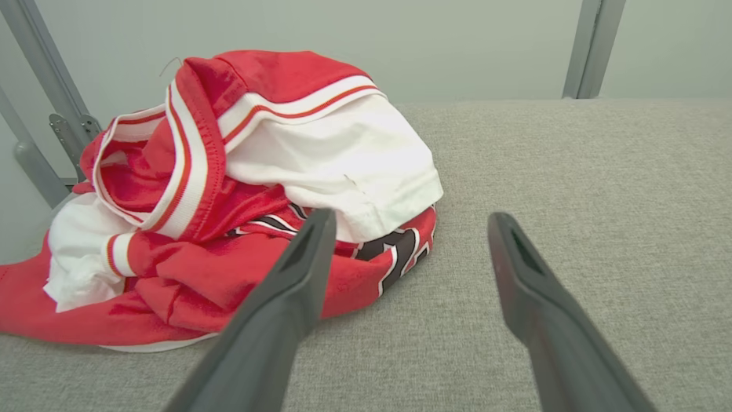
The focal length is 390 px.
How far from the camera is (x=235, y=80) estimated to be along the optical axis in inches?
7.96

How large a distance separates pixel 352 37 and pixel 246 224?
539 mm

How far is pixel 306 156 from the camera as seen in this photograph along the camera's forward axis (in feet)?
0.72

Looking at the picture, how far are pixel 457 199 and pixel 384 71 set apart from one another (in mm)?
490

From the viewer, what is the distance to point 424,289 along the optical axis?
8.38 inches

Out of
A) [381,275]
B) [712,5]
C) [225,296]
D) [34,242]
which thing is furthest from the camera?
[712,5]

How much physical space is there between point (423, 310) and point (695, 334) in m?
0.14

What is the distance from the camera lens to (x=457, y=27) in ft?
2.09

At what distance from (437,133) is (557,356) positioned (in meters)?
0.30

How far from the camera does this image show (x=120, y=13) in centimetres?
66.0

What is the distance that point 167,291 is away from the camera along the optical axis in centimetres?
18.8

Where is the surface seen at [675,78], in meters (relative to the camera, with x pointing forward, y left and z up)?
(0.651, -0.576, 0.240)

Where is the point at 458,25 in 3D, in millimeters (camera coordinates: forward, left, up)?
(634, -158, 307)

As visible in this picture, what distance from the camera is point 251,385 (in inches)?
2.57

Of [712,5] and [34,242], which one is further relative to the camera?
[712,5]

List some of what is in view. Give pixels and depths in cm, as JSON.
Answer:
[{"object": "posts", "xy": [24, 35], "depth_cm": 67.3}]

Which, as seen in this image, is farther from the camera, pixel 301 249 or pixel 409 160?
pixel 409 160

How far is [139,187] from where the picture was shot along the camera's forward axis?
25.2 centimetres
